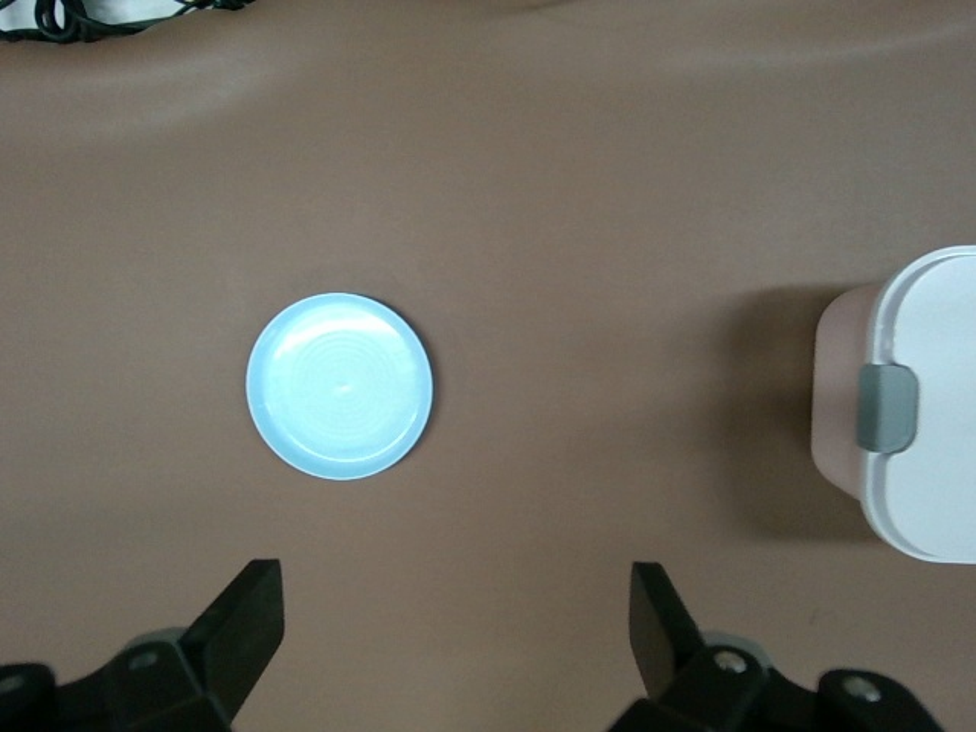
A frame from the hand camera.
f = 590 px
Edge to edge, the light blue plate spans 185 mm.
